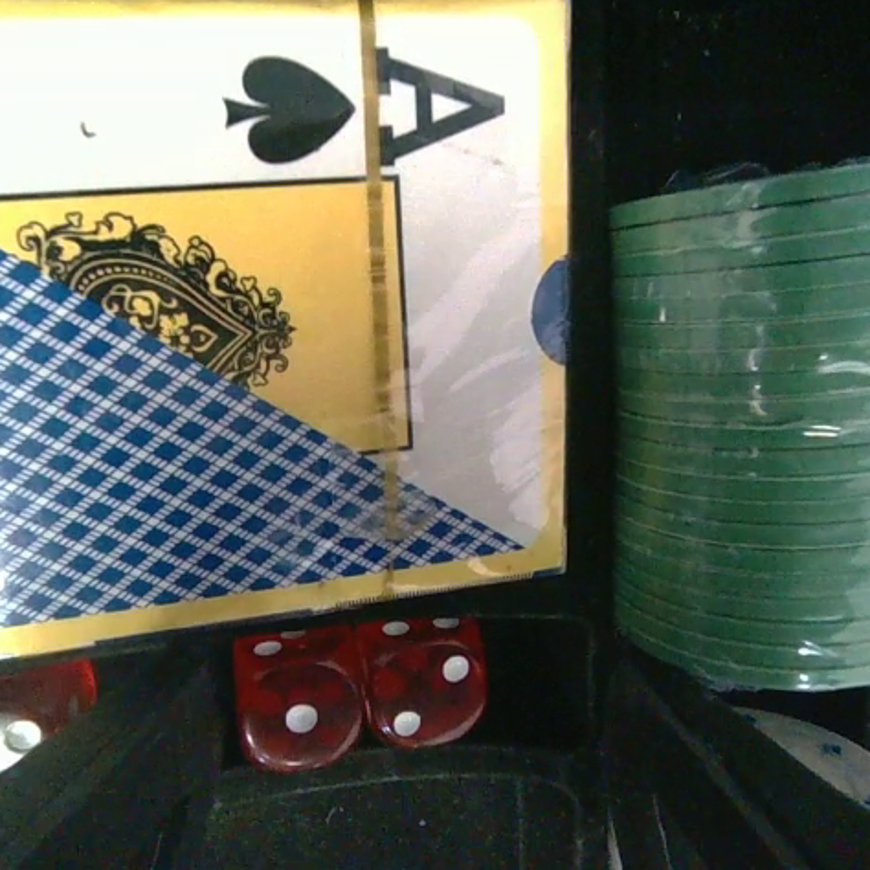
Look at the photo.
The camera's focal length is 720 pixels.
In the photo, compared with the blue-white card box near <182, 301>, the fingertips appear lower.
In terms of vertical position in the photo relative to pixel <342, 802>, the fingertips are further up.
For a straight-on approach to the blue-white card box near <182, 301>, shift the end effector 2 centimeters to the left and 5 centimeters up.
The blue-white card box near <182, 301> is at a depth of 7 centimeters.
